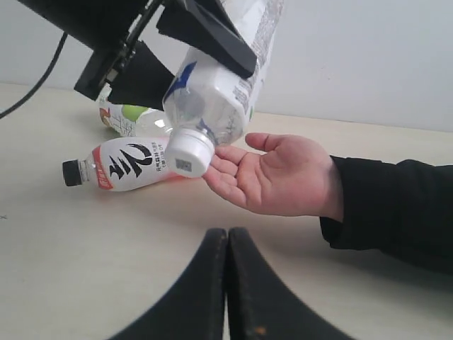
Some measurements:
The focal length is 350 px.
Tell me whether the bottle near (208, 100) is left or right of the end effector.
Left
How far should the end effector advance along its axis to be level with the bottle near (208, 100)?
Around 116 mm
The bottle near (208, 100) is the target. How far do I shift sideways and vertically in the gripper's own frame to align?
11 mm left, 30 mm up
